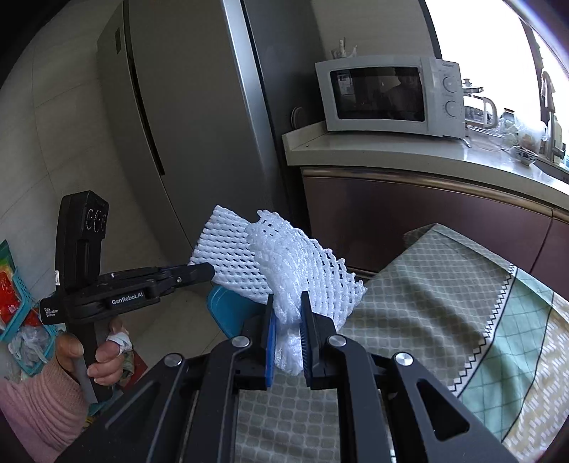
Query: Estimate the distance that separates the surface at (145, 241) and the surface at (203, 201).
a. 3 inches
b. 30 inches
c. 7 inches
d. 14 inches
Result: b.
Query: Could you estimate how far the surface at (288, 183) is from the camera?
a. 23 inches
b. 45 inches
Result: a.
Query: How far does the surface at (423, 315) lie from the point of view of this shot?
a. 4 inches
b. 2 inches
c. 1 inch
d. 8 inches
Result: d.
Query: what depth is the surface at (145, 241) at
a. 91 inches
b. 182 inches
c. 46 inches
d. 23 inches
Result: c.
